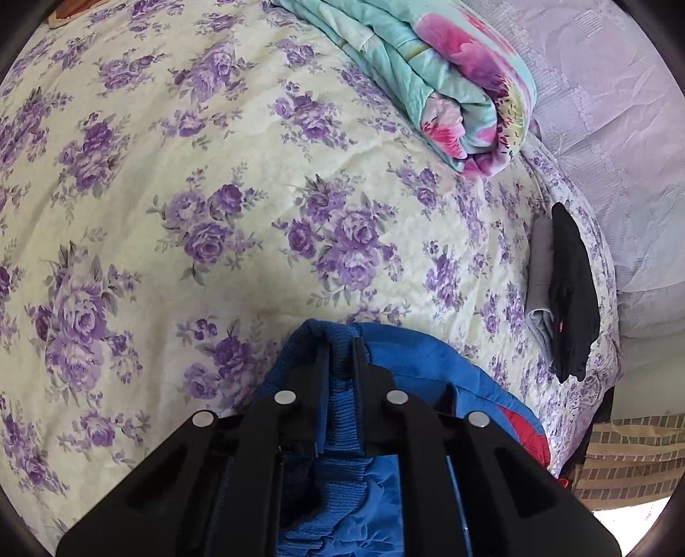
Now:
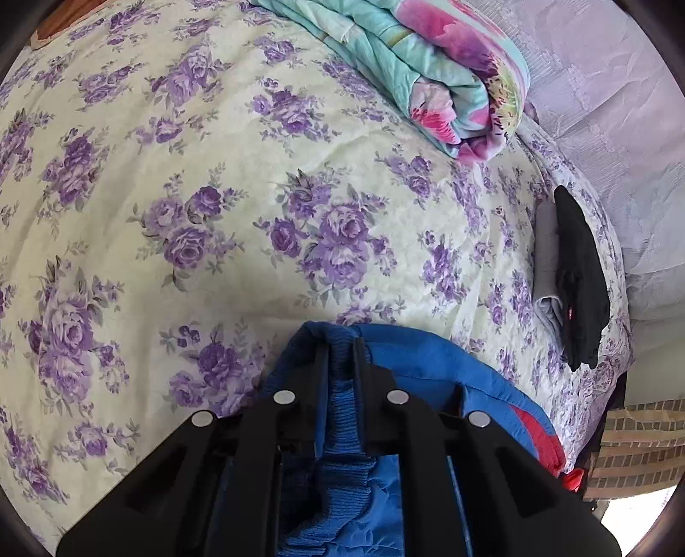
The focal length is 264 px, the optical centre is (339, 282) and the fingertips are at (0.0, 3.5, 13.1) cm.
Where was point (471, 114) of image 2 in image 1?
[479, 131]
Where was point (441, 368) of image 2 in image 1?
[435, 368]
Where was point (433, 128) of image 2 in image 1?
[442, 142]
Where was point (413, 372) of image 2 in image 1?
[409, 372]
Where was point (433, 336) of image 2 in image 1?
[430, 338]
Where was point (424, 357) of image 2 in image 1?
[420, 358]
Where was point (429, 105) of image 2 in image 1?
[440, 120]
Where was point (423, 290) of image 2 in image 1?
[425, 296]
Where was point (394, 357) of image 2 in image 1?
[393, 356]
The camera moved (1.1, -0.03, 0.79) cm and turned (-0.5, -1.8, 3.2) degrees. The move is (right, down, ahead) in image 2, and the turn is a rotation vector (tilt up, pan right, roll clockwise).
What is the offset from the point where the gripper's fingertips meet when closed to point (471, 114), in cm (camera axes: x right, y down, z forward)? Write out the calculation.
Match in image 1: (479, 131)
Lens distortion: too large to triangulate
Depth ~ 17.6 cm
Right of the camera ~ 11.7 cm
Down from the camera ~ -14.8 cm
From the fingertips = (right, down, depth) - fingertips = (11.7, -14.8, 17.6) - (0.0, 3.5, 13.1) = (11.7, -18.3, 4.5) cm
Between the fingers? no
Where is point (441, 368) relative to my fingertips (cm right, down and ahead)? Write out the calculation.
Match in image 1: (435, 368)
Lens distortion: too large to triangulate
Depth ~ 15.2 cm
Right of the camera ~ 6.5 cm
Down from the camera ~ 5.5 cm
From the fingertips = (right, down, depth) - fingertips = (6.5, 5.5, 15.2) - (0.0, 3.5, 13.1) = (6.5, 2.0, 2.1) cm
Between the fingers? no
